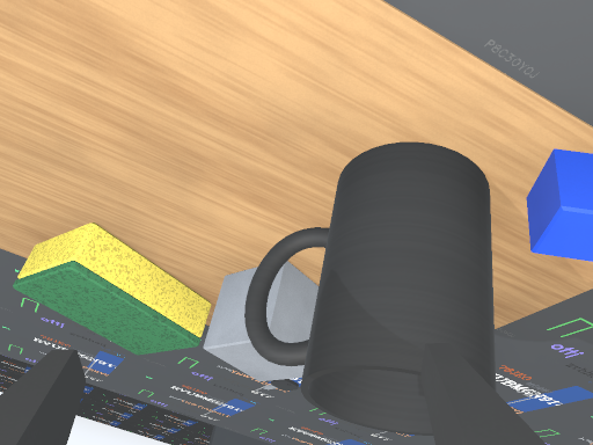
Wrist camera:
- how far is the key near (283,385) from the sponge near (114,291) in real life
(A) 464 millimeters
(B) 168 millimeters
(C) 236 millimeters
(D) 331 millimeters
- C
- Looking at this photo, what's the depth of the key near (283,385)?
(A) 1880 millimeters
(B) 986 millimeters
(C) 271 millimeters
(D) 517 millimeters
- D
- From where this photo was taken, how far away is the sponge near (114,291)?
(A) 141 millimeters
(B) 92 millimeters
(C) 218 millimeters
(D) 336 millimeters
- D
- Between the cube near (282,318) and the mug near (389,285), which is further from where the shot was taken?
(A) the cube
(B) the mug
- A
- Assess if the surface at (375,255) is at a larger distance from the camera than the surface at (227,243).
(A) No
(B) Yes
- A
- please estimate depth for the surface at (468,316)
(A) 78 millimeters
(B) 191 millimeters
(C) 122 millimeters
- B
